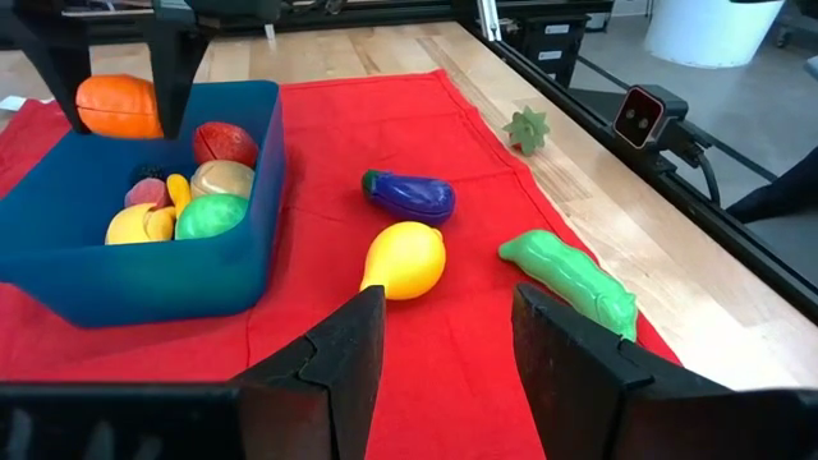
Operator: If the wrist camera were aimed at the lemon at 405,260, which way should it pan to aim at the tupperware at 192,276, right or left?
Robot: left
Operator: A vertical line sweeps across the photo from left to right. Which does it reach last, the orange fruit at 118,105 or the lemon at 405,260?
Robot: the lemon
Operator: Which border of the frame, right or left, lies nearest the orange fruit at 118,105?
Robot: left
